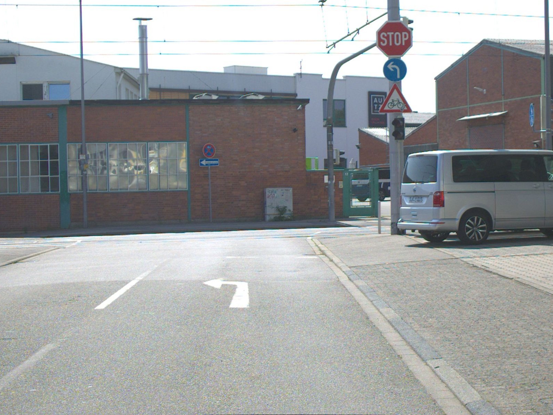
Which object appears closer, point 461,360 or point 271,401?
point 271,401

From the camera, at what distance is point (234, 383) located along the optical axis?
8980mm

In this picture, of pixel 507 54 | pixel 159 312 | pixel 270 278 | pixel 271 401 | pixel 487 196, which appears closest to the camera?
pixel 271 401

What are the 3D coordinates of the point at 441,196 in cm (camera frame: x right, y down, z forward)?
(334, -22, 2403)

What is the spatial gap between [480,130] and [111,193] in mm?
27659

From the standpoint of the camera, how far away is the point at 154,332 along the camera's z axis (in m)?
11.9

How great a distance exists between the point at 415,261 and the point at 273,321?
323 inches

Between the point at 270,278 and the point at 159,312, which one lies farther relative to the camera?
the point at 270,278

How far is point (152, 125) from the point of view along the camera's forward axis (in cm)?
4855

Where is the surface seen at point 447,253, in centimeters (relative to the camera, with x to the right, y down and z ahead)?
(316, 85, 2181)

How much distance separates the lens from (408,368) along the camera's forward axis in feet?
32.0

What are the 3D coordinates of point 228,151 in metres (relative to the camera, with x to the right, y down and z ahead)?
(-1.98, -2.30, 49.20)

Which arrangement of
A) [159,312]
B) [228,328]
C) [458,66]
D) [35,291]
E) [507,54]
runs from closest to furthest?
1. [228,328]
2. [159,312]
3. [35,291]
4. [507,54]
5. [458,66]

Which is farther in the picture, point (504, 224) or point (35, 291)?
point (504, 224)

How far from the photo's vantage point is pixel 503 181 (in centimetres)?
2420

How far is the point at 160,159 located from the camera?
48585mm

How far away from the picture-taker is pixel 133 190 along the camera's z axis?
48.4m

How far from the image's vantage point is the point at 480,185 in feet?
78.7

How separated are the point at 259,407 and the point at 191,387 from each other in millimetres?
849

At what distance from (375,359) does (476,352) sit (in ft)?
2.92

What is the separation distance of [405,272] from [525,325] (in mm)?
7208

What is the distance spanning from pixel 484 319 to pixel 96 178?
120ft

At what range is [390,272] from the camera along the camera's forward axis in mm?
19109
